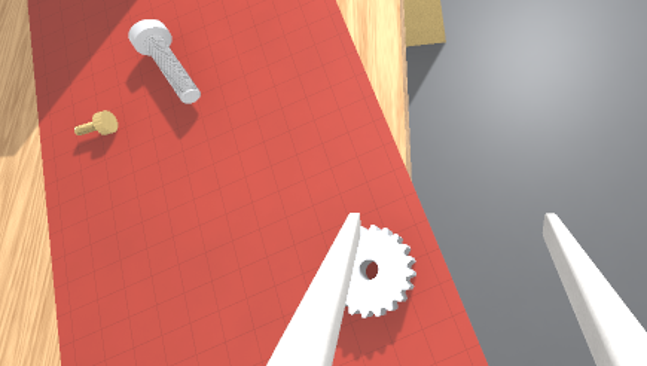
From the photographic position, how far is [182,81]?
387mm

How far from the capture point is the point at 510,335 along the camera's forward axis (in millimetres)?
1012

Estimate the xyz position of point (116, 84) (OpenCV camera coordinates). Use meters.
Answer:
(-0.174, -0.090, 0.436)

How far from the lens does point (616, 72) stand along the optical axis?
1051mm

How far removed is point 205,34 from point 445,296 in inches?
11.94

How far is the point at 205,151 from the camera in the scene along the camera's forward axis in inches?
15.29

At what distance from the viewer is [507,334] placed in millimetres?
1015

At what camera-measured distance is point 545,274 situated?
1013mm

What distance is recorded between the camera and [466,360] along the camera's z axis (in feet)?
0.937

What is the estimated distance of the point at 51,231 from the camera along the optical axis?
16.37 inches

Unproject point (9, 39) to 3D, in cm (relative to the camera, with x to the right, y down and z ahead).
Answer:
(-29.1, -14.1, 49.2)
